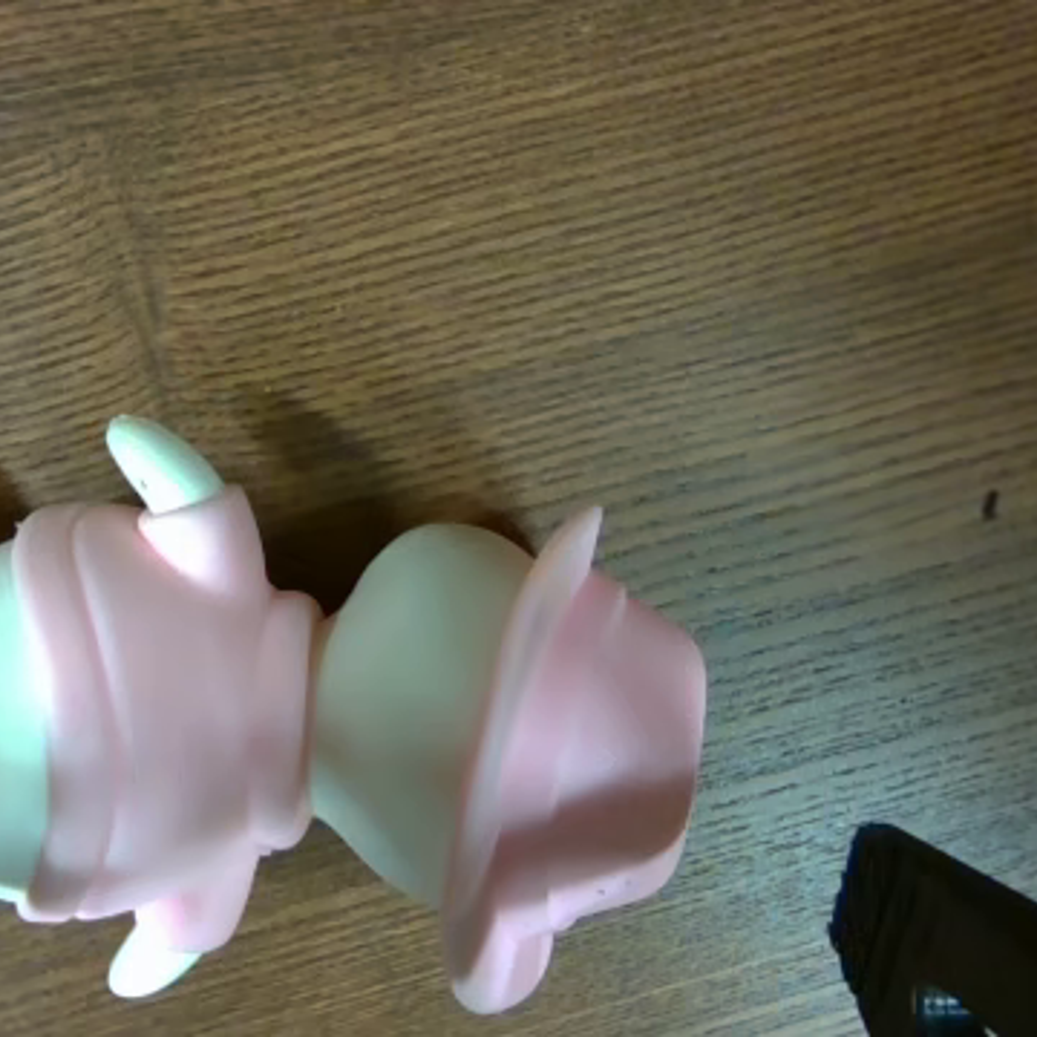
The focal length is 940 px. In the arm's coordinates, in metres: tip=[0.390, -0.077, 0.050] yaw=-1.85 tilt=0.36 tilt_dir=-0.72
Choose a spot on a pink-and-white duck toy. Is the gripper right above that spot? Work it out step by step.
Pink-and-white duck toy: at (266, 753)
Spot straight below the gripper: (378, 796)
Offset right in the image ≈ -0.013 m
Offset up in the image ≈ 0.004 m
Image right, in the arm's axes = (cos(yaw), sin(yaw)) = (cos(-1.85), sin(-1.85)) = (-0.276, -0.961)
Image up, in the arm's axes = (-sin(yaw), cos(yaw)) = (0.961, -0.276)
Move = offset right × image right + offset up × image up = -0.013 × (-0.276, -0.961) + 0.004 × (0.961, -0.276) = (0.007, 0.011) m
Goal = tip + move = (0.390, -0.077) + (0.007, 0.011) = (0.397, -0.066) m
Length of the move = √(0.007² + 0.011²) = 0.013 m
Lined up (within 0.02 m)? 0.013 < 0.02, so yes
